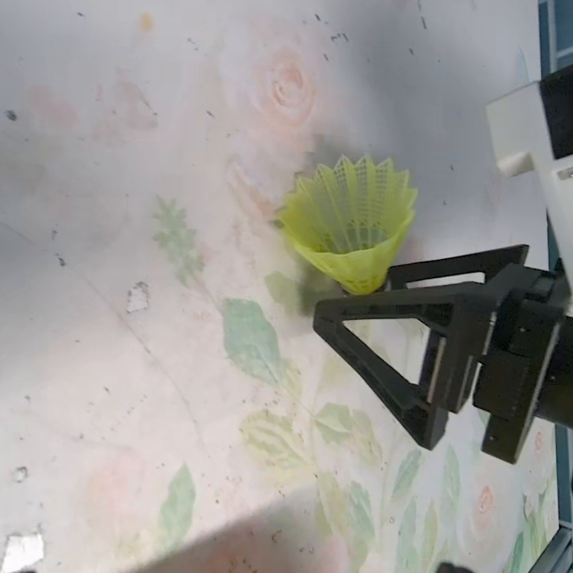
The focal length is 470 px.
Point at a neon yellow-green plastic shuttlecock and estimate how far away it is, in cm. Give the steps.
Location: (344, 215)
Opposite edges: (320, 269), (371, 160)
Size in pixels = √((371 − 320)² + (269 − 160)²) = 120 px
Real size ≈ 6.2 cm
Depth = focal length × real size ÷ size in pixels = 470 × 6.2 ÷ 120 = 24.3 cm
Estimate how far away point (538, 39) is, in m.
0.521
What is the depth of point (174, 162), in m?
0.201
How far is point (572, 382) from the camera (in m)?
0.182
